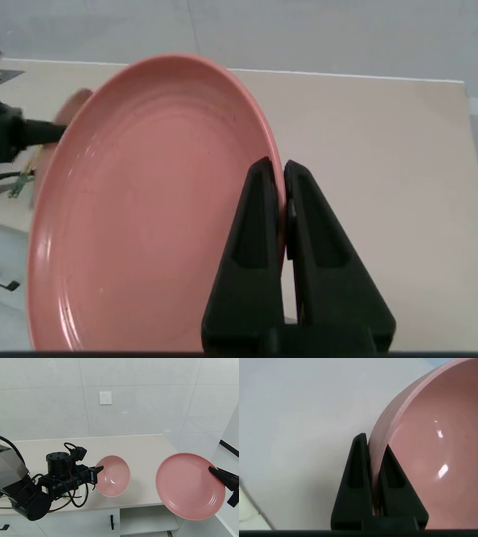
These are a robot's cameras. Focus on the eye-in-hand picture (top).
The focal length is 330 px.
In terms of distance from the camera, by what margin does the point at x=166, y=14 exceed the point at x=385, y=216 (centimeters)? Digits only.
43.0
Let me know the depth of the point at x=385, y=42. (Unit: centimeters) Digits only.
66.1
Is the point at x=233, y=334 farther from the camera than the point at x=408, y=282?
no
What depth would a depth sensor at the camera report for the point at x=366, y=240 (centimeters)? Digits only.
39.1
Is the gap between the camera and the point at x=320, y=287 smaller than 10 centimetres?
yes
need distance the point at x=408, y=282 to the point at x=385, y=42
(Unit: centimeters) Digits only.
52.5
